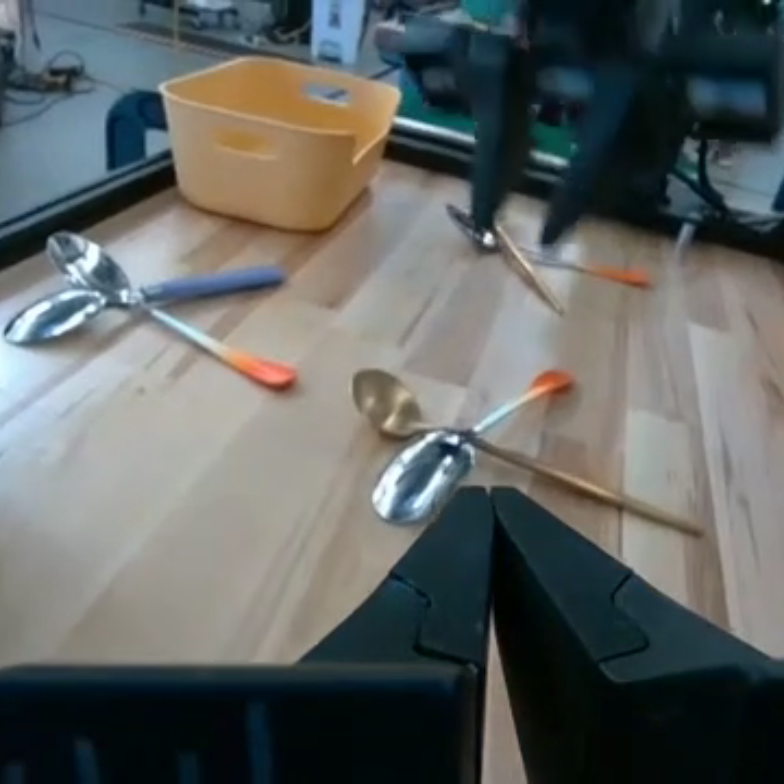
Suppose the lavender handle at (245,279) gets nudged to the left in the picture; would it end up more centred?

no

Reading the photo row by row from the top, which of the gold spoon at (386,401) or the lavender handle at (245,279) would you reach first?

the lavender handle

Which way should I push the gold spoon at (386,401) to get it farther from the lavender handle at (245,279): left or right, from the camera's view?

right

